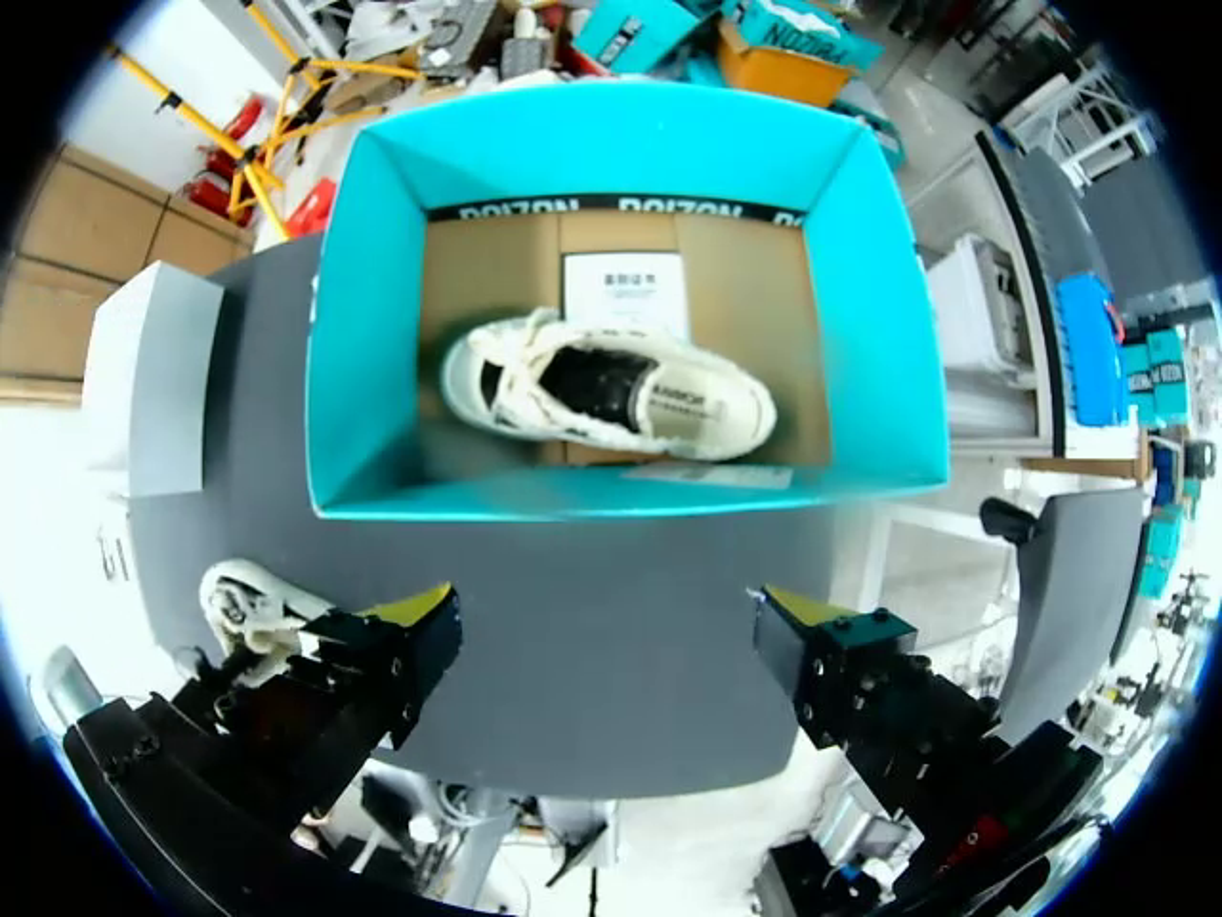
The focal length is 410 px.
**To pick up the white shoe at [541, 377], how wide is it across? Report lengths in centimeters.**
~7.9 centimeters.

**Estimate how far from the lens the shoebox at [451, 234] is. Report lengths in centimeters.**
~33.5 centimeters.

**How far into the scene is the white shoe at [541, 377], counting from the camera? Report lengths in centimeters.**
~27.8 centimeters.

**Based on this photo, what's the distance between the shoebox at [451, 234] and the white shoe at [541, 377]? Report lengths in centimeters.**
~20.3 centimeters.

